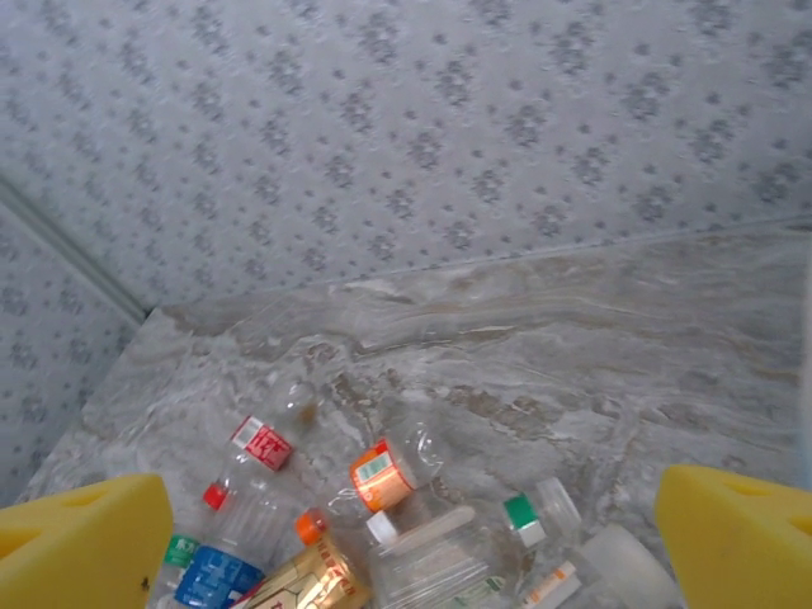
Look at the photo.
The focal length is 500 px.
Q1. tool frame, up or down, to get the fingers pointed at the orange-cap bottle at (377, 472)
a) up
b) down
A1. b

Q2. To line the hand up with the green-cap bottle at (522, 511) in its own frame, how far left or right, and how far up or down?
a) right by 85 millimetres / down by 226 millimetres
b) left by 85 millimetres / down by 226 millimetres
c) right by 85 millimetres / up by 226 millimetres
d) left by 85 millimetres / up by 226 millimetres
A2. a

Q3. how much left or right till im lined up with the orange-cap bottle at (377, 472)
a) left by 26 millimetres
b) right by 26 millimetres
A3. a

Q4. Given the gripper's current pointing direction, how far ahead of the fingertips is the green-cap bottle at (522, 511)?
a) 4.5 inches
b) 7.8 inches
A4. b

